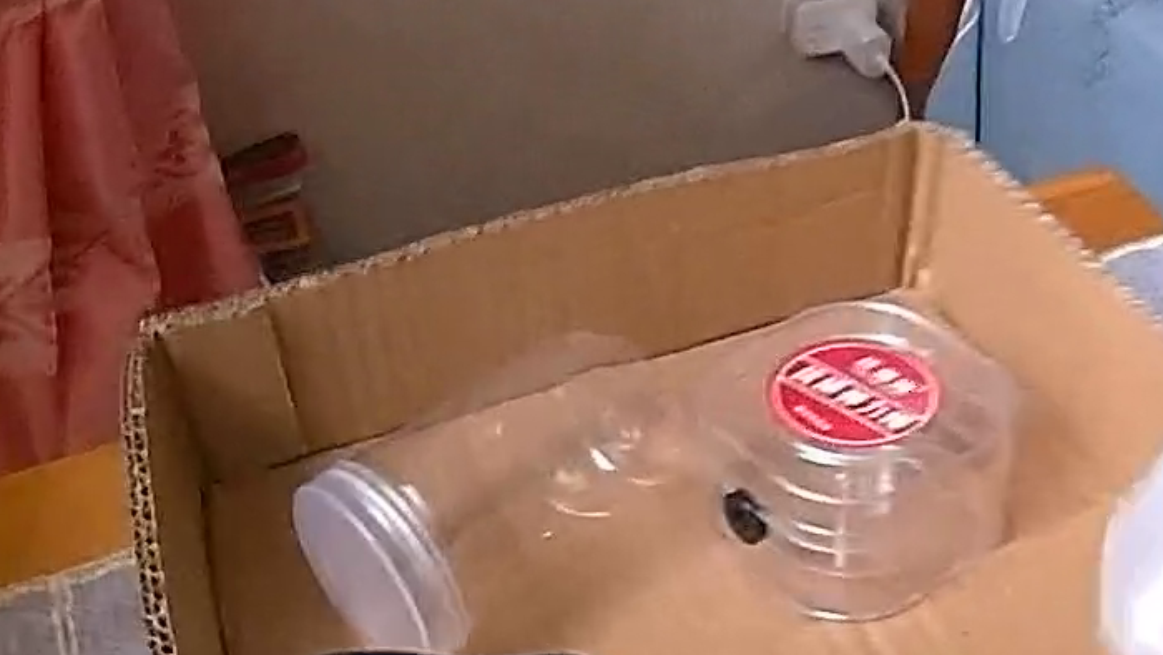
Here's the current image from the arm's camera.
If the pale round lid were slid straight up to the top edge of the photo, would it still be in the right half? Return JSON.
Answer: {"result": "no"}
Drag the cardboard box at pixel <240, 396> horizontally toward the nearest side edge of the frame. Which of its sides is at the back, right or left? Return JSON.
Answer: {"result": "right"}
